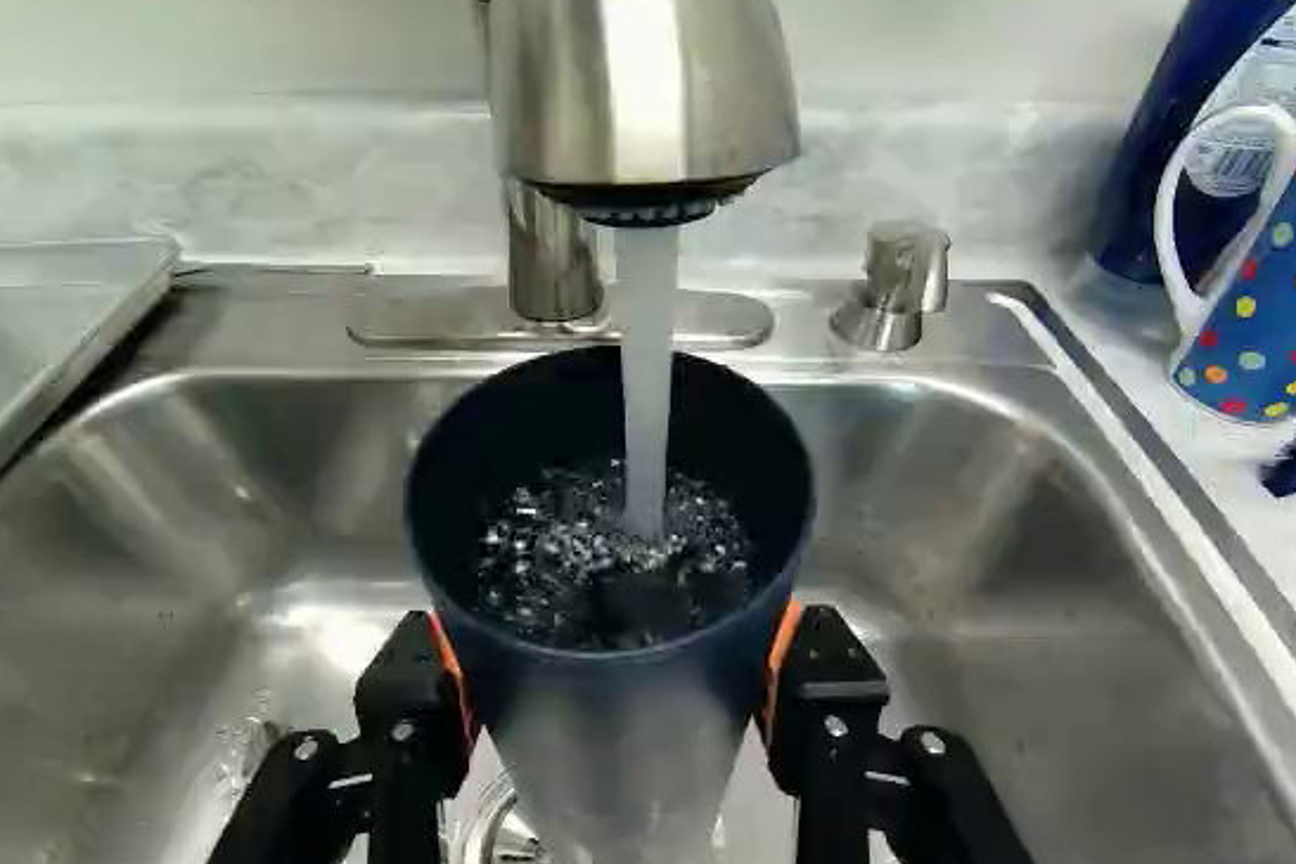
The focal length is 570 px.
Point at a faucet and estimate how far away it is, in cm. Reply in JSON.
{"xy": [643, 102], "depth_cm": 8.1}
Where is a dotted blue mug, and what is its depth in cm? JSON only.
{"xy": [1247, 363], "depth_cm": 25.1}
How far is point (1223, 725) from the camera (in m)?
0.19
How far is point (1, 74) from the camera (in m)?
0.34
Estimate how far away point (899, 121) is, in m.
0.33
